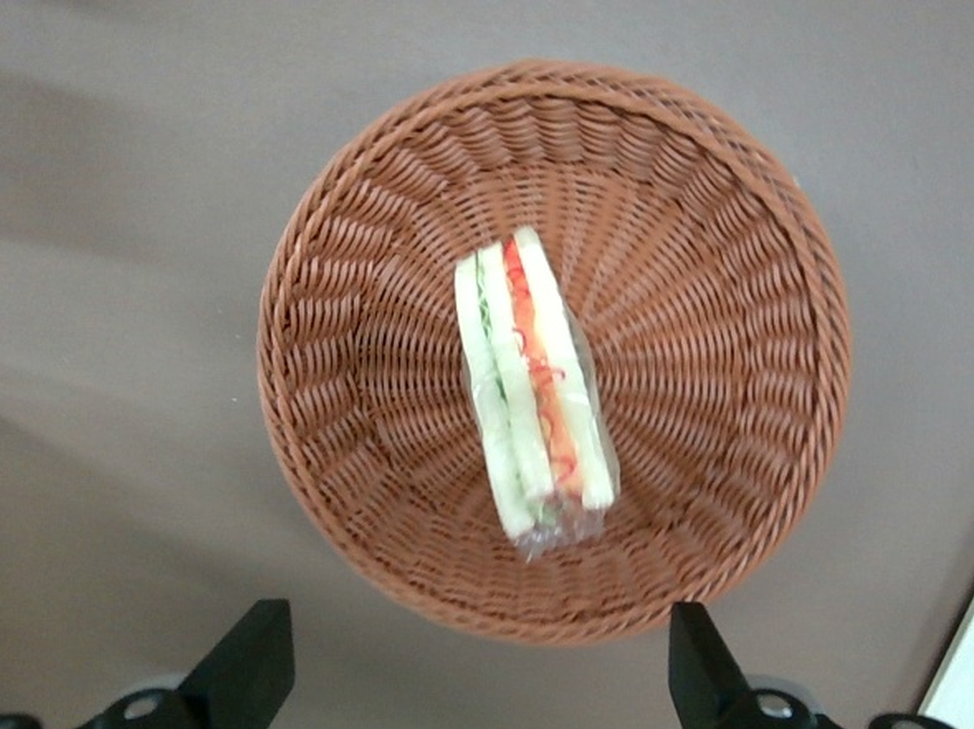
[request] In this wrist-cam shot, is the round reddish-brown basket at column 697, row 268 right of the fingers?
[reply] yes
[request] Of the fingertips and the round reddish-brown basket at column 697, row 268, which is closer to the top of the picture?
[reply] The round reddish-brown basket at column 697, row 268.
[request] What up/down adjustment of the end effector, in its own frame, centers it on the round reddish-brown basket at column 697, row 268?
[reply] Up: 9.4 centimetres.
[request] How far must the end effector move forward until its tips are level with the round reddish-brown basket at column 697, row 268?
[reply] Roughly 19.3 centimetres.
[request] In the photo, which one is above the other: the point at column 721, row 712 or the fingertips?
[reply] The fingertips.
